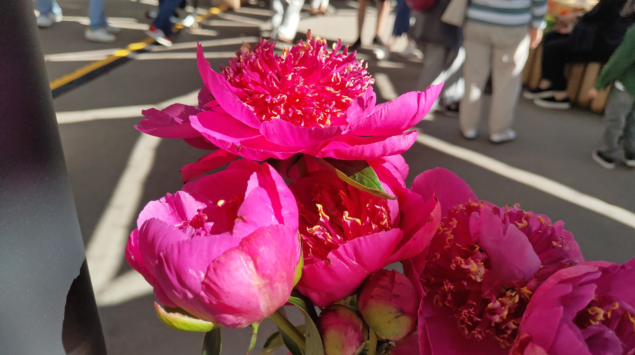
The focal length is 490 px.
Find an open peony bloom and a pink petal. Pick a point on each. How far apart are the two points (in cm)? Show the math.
Open peony bloom: pixel (294, 106), depth ≈ 26.2 cm
Pink petal: pixel (347, 267), depth ≈ 24.8 cm
Difference across the image ≈ 8.8 cm
Depth difference = 26.2 − 24.8 = 1.4 cm
Total distance = √(difference across the image² + depth difference²) = √(8.8² + 1.4²) = 8.9 cm
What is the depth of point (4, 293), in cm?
27.3
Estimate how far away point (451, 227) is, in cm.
26.9
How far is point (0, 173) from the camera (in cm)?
26.5
